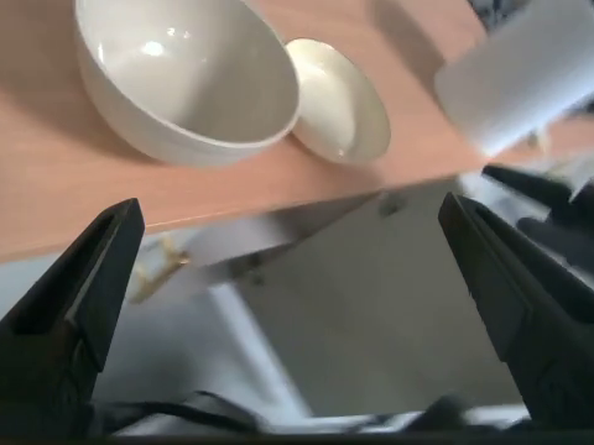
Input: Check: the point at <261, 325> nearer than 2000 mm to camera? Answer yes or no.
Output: Yes.
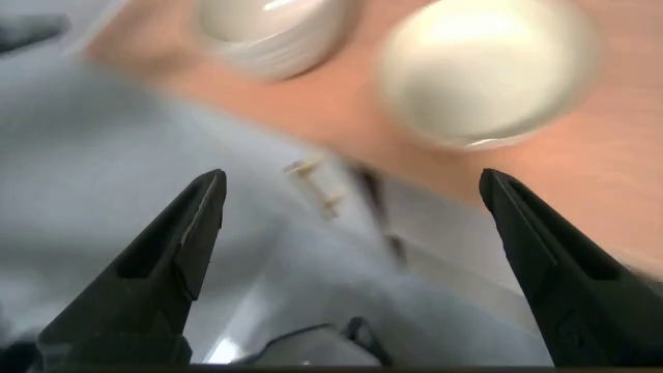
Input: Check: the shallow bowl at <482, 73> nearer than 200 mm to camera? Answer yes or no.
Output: No.
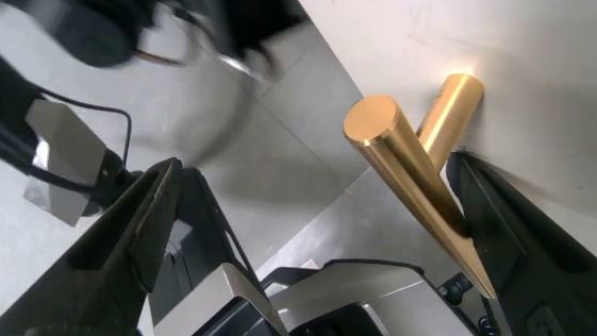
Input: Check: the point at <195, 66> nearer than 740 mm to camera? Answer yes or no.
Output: Yes.
